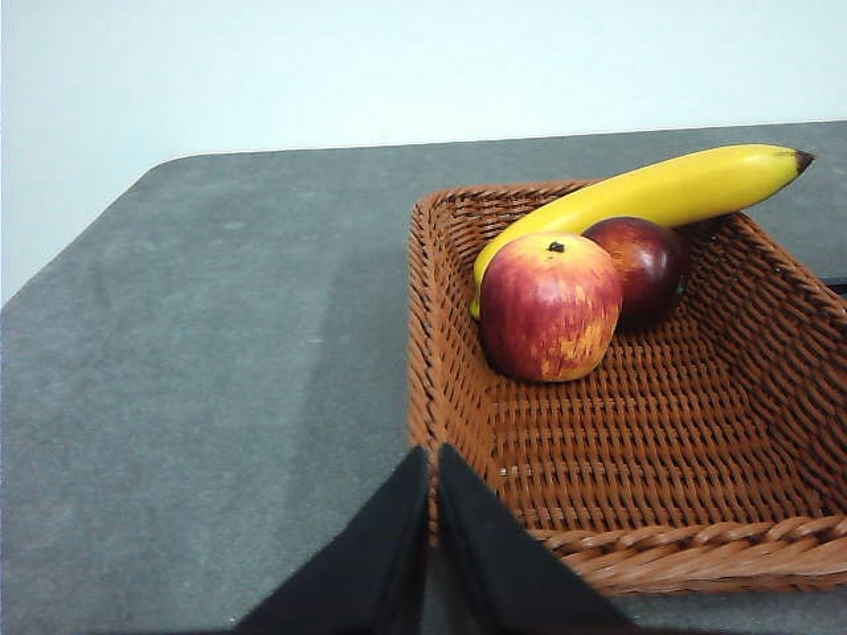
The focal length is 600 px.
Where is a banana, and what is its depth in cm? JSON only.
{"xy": [698, 185], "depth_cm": 33.7}
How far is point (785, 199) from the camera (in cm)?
52.4
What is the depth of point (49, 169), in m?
0.686
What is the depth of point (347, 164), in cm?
65.4
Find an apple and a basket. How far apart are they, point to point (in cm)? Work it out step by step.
Apple: at (551, 285), depth ~ 27.6 cm
Basket: at (683, 468), depth ~ 26.5 cm
Offset in the image plane ~ 9.9 cm
Depth offset = 27.6 - 26.5 = 1.1 cm
Distance = sqrt(offset in the image plane**2 + depth offset**2) = sqrt(9.9**2 + 1.1**2) = 10.0 cm
